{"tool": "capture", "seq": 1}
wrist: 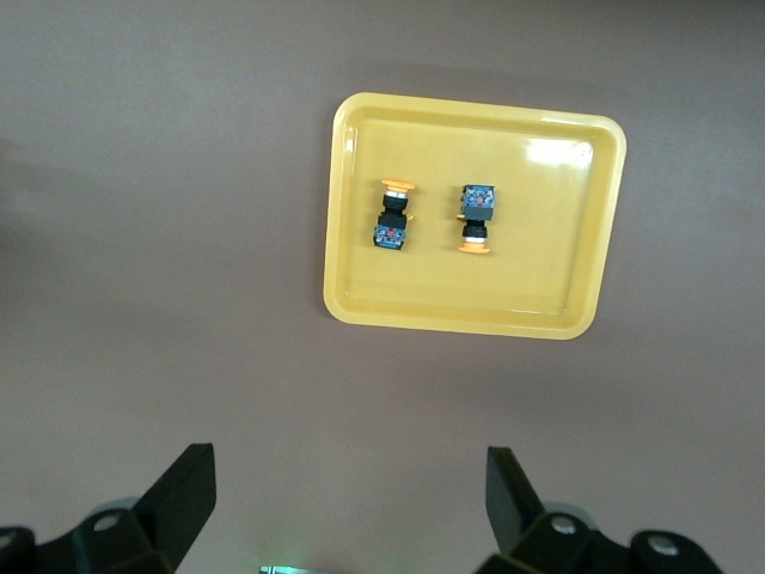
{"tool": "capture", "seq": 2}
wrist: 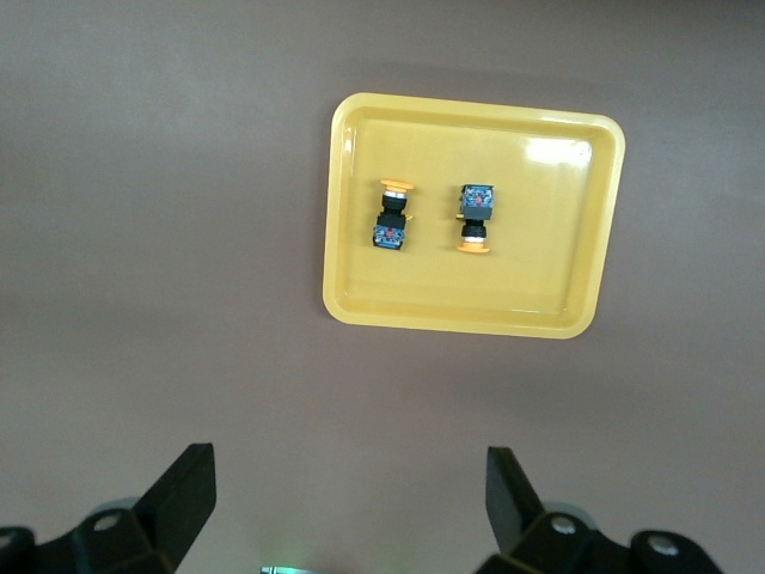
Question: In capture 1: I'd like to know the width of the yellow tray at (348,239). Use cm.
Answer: 33.7

